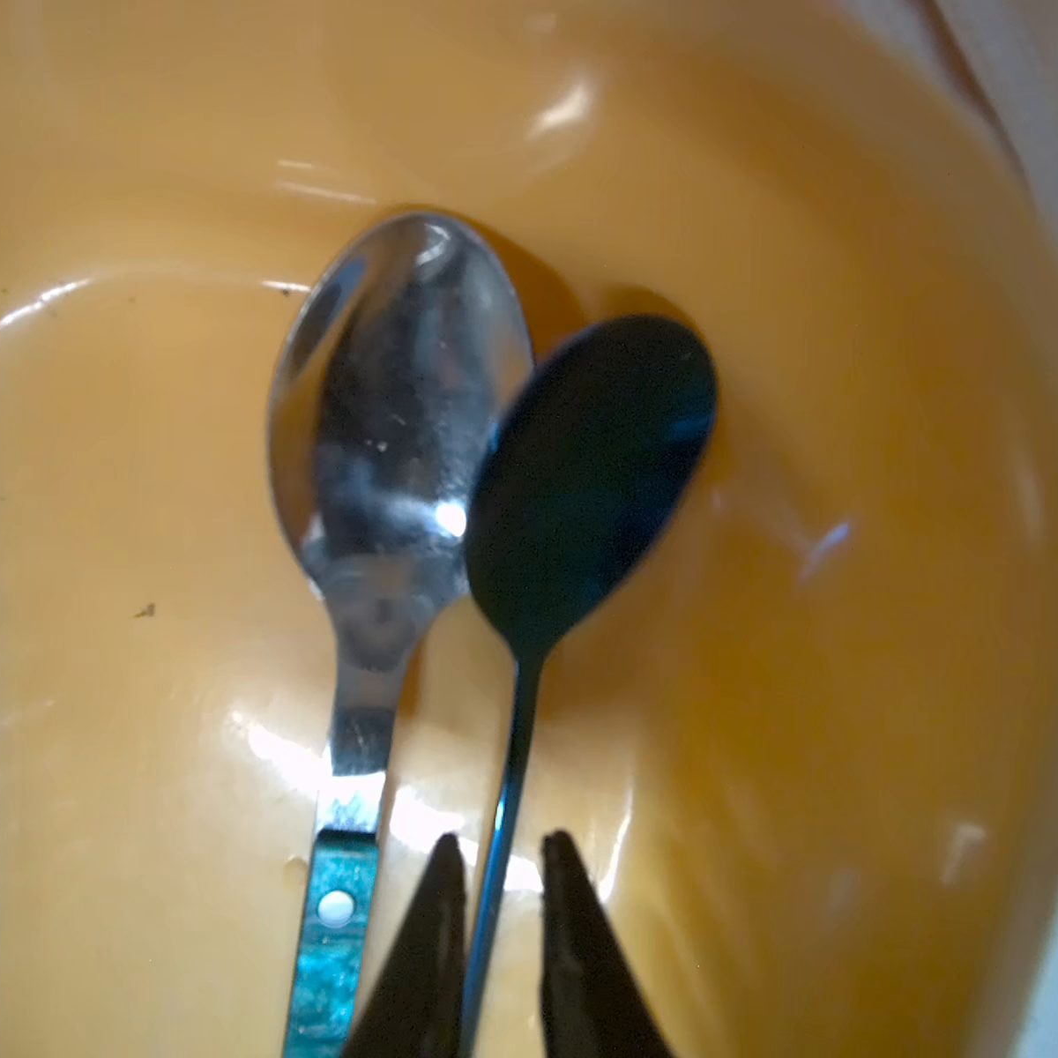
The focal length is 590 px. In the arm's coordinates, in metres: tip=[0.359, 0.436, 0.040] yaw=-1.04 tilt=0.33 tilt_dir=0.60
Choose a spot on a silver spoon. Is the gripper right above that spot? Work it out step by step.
Silver spoon: pixel (398, 412)
Spot straight below the gripper: (496, 800)
Error right in the image ≈ -0.014 m
Error up in the image ≈ 0.066 m
Image right, in the arm's axes = (cos(yaw), sin(yaw)) = (cos(-1.04), sin(-1.04)) = (0.506, -0.862)
Image up, in the arm's axes = (-sin(yaw), cos(yaw)) = (0.862, 0.506)
Move = error right · image right + error up · image up = -0.014 · (0.506, -0.862) + 0.066 · (0.862, 0.506) = (0.050, 0.045) m
Target = tip + move = (0.359, 0.436) + (0.050, 0.045) = (0.409, 0.481) m
Length of the move = √(0.050² + 0.045²) = 0.067 m
Lined up (within 0.02 m)? 0.067 ≥ 0.02, so no
